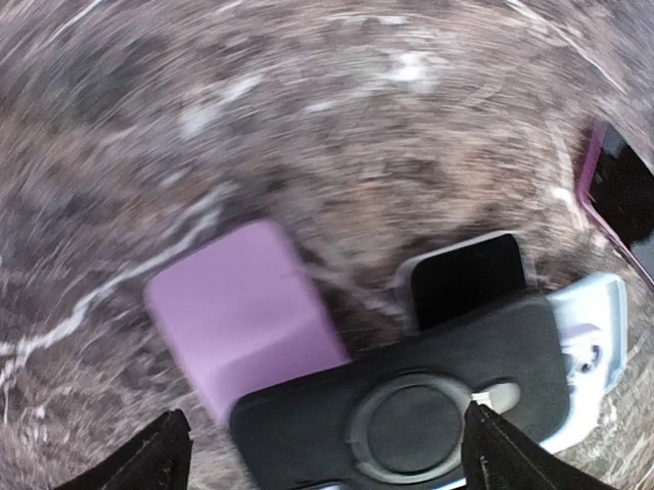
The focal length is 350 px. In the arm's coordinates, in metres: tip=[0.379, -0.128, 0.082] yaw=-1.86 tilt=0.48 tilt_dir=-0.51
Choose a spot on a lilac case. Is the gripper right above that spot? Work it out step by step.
Lilac case: at (241, 319)
Where the gripper would land: (315, 389)
Error right in the picture ~ -0.030 m
Error up in the picture ~ 0.025 m
Picture right, in the arm's axes = (cos(yaw), sin(yaw)) = (cos(-1.86), sin(-1.86)) = (-0.285, -0.958)
Picture up, in the arm's axes = (-sin(yaw), cos(yaw)) = (0.958, -0.285)
Move = error right * picture right + error up * picture up = -0.030 * (-0.285, -0.958) + 0.025 * (0.958, -0.285) = (0.033, 0.022) m
Target = tip + move = (0.379, -0.128) + (0.033, 0.022) = (0.412, -0.106) m
Distance to move = sqrt(0.033**2 + 0.022**2) = 0.040 m
Lined up (within 0.02 m)? 0.040 >= 0.02, so no
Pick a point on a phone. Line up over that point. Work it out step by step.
Phone: at (451, 281)
Where the gripper would land: (315, 389)
Error right in the picture ~ 0.065 m
Error up in the picture ~ 0.040 m
Picture right, in the arm's axes = (cos(yaw), sin(yaw)) = (cos(-1.86), sin(-1.86)) = (-0.285, -0.958)
Picture up, in the arm's axes = (-sin(yaw), cos(yaw)) = (0.958, -0.285)
Move = error right * picture right + error up * picture up = 0.065 * (-0.285, -0.958) + 0.040 * (0.958, -0.285) = (0.020, -0.074) m
Target = tip + move = (0.379, -0.128) + (0.020, -0.074) = (0.399, -0.202) m
Distance to move = sqrt(0.020**2 + (-0.074)**2) = 0.077 m
Already lined up (within 0.02 m)? 0.077 >= 0.02, so no
